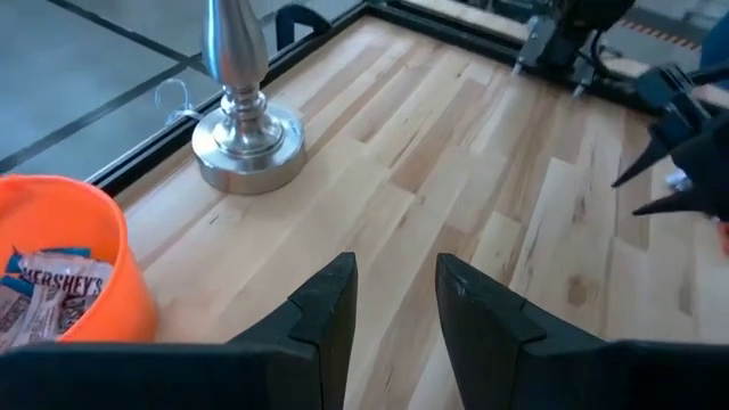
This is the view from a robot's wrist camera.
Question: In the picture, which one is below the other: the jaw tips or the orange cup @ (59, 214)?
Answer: the jaw tips

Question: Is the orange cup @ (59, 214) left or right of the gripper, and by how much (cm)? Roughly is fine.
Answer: left by 24 cm

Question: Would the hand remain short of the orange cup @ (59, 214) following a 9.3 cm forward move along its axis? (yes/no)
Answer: yes

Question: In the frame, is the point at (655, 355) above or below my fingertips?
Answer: below

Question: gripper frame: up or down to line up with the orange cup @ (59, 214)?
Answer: down

